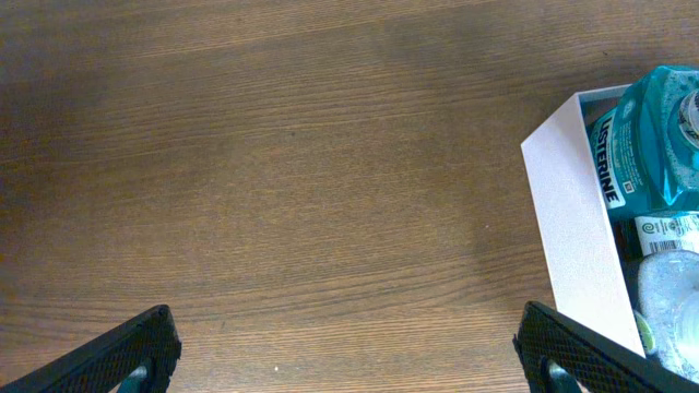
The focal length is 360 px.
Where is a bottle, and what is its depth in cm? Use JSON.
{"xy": [644, 137], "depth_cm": 18.0}
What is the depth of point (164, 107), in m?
0.360
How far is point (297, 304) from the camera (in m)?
0.305
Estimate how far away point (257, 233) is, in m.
0.322
